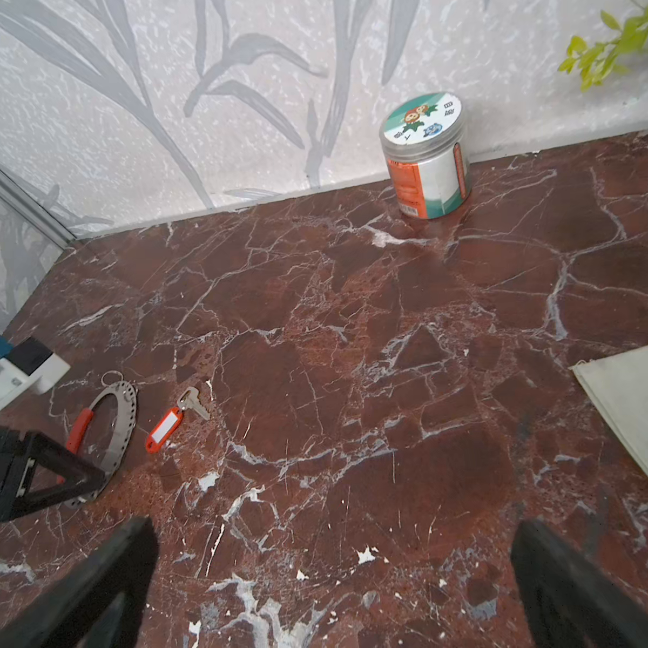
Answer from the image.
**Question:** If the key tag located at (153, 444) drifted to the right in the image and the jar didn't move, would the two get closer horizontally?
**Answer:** yes

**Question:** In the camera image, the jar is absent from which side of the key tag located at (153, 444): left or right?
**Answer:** left

